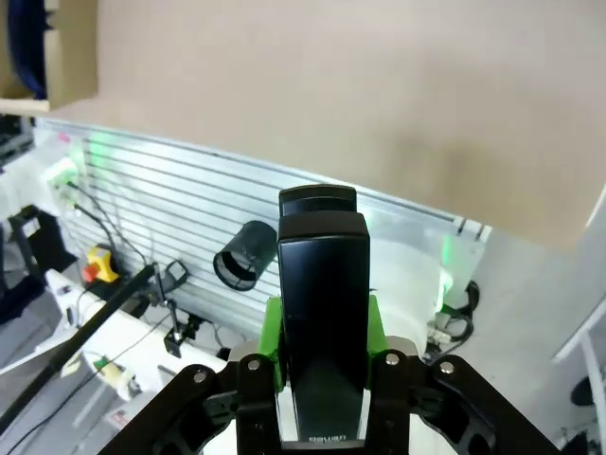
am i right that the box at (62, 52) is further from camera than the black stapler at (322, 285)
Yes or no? Yes.
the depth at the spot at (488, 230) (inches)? Approximately 17.8 inches.
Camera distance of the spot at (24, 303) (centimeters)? Approximately 213.3 centimeters.
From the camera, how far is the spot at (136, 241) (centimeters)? Approximately 74.8 centimeters.
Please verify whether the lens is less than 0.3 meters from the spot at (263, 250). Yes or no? No.
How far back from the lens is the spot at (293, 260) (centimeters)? Approximately 10.3 centimeters.
